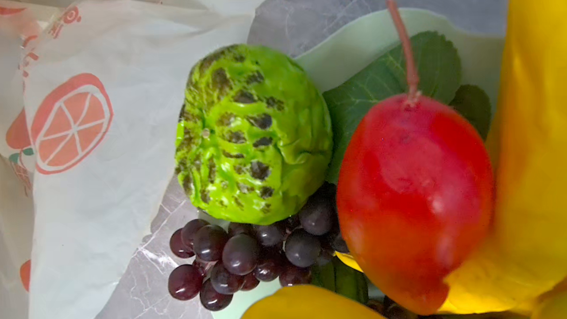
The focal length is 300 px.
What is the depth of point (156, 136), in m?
0.16
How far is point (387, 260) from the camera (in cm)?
9.0
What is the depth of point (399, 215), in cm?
8.1
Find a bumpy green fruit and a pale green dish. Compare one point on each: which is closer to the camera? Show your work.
Bumpy green fruit: pixel (254, 136), depth ≈ 10.6 cm
Pale green dish: pixel (336, 59), depth ≈ 14.4 cm
Depths: 10.6 < 14.4
Closer: bumpy green fruit
